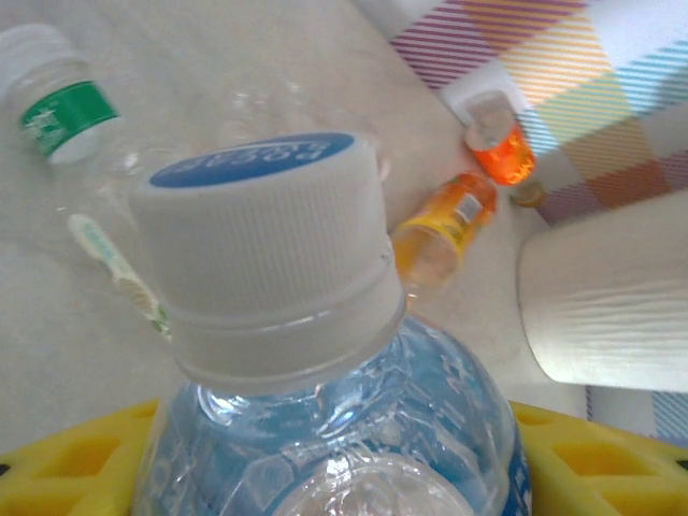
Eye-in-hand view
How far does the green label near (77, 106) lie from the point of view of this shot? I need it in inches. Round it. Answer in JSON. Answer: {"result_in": 7}
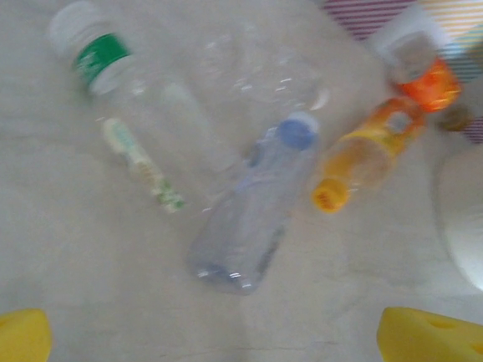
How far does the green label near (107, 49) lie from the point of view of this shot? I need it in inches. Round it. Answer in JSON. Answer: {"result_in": 8}
